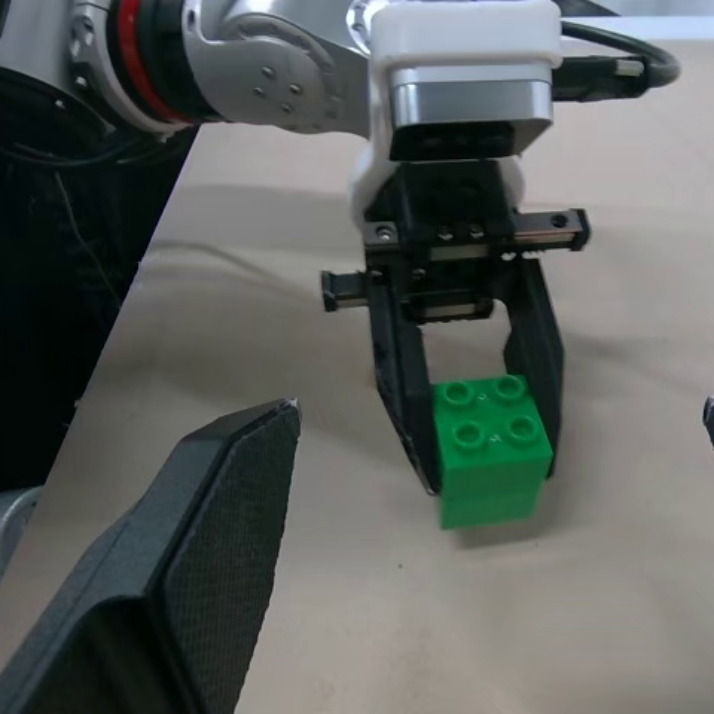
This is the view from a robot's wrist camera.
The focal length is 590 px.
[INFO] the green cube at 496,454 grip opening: 33mm
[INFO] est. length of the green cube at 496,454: 48mm
